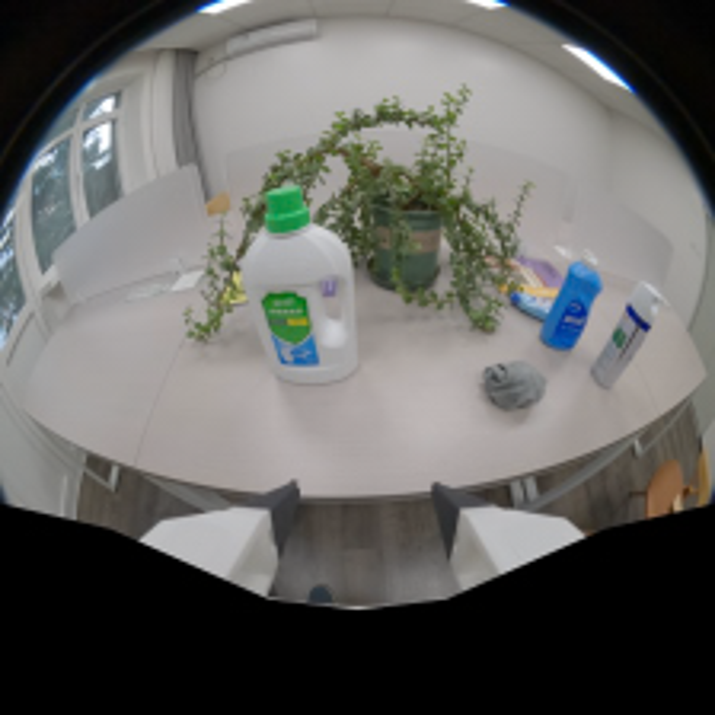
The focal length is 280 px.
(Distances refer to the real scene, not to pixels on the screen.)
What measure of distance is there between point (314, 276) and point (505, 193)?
594 millimetres

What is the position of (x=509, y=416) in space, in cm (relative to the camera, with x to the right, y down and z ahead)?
(20.9, 7.9, 33.9)

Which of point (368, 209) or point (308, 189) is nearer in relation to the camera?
point (368, 209)

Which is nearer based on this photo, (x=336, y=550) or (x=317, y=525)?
(x=336, y=550)

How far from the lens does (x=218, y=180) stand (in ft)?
5.65

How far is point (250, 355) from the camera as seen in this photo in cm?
43.1

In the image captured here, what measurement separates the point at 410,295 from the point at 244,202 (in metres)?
0.31

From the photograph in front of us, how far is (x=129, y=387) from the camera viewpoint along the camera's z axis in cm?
38.9

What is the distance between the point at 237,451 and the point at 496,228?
22.94 inches

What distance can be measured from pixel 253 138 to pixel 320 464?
7.544 feet

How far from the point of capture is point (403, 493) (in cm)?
28.3

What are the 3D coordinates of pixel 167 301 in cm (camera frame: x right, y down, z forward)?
(-47.4, -14.5, 56.8)

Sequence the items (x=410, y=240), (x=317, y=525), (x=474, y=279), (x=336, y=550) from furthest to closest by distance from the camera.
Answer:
(x=317, y=525), (x=336, y=550), (x=474, y=279), (x=410, y=240)

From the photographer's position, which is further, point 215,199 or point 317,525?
point 215,199

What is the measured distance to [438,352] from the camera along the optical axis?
0.42m

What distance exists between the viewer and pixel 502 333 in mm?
451

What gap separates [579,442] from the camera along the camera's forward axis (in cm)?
29.6

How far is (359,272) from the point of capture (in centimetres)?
58.6

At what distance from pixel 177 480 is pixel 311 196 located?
61.1 centimetres

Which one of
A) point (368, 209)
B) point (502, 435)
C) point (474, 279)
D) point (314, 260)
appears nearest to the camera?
point (314, 260)

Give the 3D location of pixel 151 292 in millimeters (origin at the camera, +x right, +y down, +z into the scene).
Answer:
(-580, -190, 609)

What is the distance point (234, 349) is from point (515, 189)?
0.74m

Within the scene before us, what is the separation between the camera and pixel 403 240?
0.36 metres
